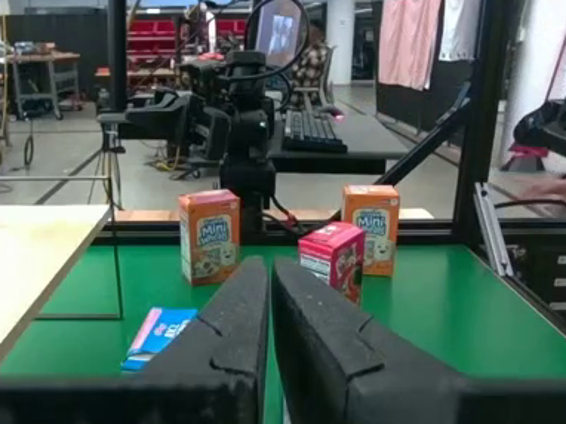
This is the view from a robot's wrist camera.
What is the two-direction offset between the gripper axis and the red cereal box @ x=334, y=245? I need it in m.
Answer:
0.100 m right; 0.163 m down
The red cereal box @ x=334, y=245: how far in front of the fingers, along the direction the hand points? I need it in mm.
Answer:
approximately 349 mm
